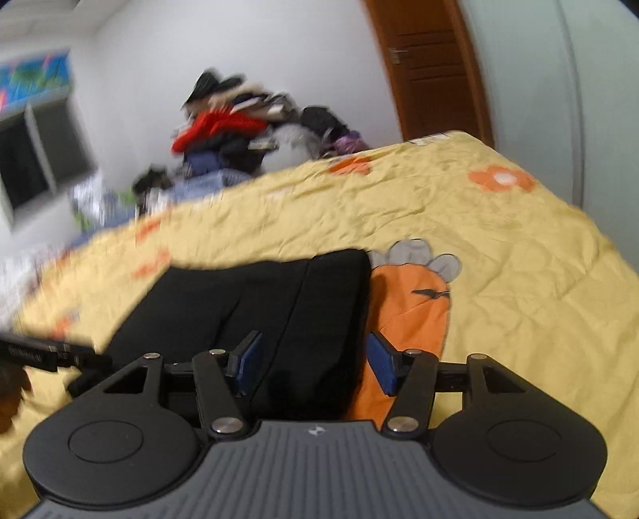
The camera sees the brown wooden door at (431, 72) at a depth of 1.813 m.
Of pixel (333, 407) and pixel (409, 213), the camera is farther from pixel (409, 213).
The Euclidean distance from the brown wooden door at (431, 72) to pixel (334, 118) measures 0.873 m.
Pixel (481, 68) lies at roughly 0.944 m from the camera.
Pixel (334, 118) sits 2.057 m from the camera.
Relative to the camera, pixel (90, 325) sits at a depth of 0.366 m.
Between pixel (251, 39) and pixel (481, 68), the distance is 1.866 m.
